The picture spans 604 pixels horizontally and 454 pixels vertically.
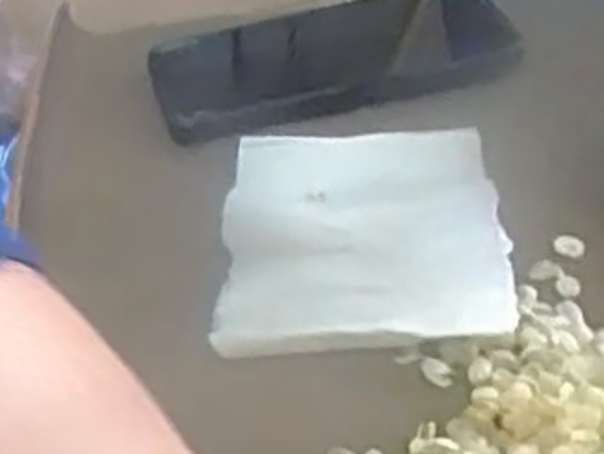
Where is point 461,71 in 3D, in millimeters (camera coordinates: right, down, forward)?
(73, -71, 543)

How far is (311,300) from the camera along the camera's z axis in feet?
1.339

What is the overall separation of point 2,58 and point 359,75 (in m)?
0.517

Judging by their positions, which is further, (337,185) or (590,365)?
(337,185)

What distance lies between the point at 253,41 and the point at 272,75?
25mm

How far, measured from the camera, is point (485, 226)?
0.408 m

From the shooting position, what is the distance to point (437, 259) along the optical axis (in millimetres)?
405

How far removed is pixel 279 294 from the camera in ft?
1.353

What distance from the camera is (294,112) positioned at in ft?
1.746

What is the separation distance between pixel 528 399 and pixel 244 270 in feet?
0.371

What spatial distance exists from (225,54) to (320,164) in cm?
10.3

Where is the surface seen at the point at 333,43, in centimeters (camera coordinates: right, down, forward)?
(1.5, -8.8, 57.4)

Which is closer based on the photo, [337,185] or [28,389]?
[28,389]

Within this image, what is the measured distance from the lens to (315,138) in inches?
19.99

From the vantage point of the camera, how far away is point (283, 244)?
42.6 centimetres

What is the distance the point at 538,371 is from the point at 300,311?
0.082 m

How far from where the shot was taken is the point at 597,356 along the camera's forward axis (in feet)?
1.265

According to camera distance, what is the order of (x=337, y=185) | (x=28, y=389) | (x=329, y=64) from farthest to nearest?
(x=329, y=64) > (x=337, y=185) > (x=28, y=389)

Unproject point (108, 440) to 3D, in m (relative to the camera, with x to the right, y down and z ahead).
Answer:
(-0.042, 0.046, 0.261)

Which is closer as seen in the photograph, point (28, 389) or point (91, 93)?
point (28, 389)

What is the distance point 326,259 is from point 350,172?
0.240 feet

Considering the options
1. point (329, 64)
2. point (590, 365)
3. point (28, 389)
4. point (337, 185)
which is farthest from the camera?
point (329, 64)

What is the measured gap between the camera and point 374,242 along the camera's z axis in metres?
0.418
